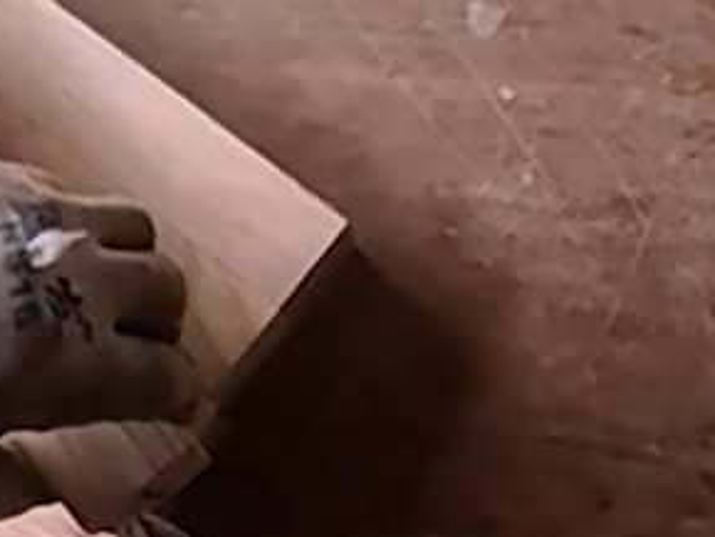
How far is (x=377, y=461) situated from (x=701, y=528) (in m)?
0.129

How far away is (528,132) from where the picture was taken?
0.579 meters

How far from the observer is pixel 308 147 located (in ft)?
1.915

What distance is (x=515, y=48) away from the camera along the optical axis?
0.586 m

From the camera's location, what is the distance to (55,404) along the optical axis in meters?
0.422

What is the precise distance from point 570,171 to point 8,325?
0.262m

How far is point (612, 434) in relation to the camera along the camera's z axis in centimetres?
54.8

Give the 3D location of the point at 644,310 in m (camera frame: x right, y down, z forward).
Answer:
(0.116, 0.017, 0.559)

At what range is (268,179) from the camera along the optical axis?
538 millimetres

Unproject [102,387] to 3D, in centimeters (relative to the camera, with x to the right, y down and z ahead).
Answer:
(-7.7, 3.6, 42.7)

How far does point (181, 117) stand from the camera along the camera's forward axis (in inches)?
21.78

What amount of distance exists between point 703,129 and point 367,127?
0.456ft

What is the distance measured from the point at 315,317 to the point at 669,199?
0.153m

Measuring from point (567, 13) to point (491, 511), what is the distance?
0.684 ft

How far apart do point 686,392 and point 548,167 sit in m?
0.108

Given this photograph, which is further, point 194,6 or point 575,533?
point 194,6

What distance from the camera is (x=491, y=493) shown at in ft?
1.784

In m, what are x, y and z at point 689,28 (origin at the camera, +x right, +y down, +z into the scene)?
(0.139, -0.100, 0.581)

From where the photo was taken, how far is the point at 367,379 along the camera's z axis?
560mm

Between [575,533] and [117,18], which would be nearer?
[575,533]
